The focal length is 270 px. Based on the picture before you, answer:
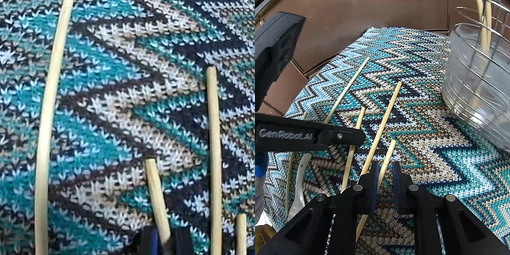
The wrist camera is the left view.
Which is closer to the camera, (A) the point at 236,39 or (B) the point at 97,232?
(B) the point at 97,232

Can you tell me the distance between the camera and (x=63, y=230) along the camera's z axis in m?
0.103

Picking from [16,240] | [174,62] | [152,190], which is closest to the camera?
[16,240]

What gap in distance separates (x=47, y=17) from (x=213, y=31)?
0.097 meters

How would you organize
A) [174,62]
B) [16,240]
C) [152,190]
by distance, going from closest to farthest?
[16,240] → [152,190] → [174,62]

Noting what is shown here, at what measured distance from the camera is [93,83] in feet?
0.394

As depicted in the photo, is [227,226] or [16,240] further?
[227,226]

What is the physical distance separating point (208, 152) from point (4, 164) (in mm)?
99

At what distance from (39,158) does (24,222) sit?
0.027 m

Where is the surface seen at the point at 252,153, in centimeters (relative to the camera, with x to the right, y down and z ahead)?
(7.2, 1.4, 14.1)

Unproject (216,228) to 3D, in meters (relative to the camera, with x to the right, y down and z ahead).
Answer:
(0.044, 0.050, 0.119)

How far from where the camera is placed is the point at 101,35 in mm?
127

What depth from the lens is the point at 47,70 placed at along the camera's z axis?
0.115 metres

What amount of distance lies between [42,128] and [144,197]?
0.054 meters

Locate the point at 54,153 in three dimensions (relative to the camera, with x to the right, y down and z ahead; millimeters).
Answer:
(-31, 10, 109)

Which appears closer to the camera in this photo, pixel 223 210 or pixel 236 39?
pixel 223 210

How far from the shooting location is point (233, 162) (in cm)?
13.5

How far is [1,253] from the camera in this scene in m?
0.092

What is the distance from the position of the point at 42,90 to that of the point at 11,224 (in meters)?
0.058

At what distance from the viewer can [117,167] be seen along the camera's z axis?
11.6 centimetres

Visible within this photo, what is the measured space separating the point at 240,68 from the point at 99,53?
8.7 cm

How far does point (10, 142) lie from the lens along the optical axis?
104 millimetres

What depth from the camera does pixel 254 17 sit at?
169mm
